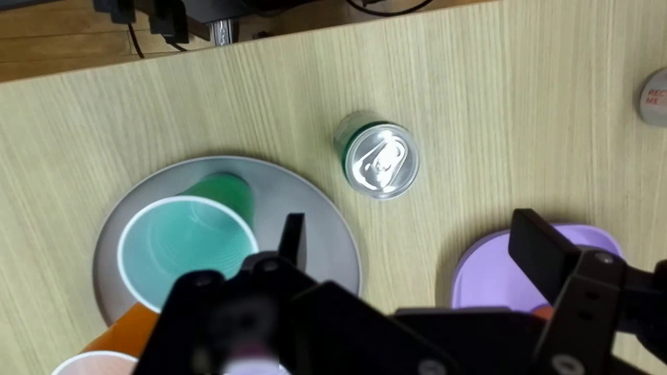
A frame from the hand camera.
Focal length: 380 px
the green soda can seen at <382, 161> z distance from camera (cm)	26.5
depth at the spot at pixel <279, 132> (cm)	36.1
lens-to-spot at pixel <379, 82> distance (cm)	35.5
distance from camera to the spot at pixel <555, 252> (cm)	12.8
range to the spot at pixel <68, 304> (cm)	39.3
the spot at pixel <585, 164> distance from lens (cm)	39.5
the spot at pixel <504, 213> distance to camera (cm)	40.3
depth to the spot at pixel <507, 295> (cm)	42.9
